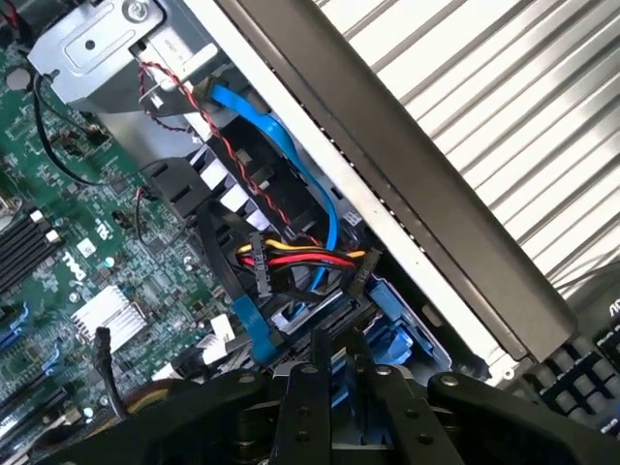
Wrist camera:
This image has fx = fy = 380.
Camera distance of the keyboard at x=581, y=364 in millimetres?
about 300 mm
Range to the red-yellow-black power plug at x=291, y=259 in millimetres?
about 143 mm
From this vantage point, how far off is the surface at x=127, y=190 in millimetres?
about 321 mm
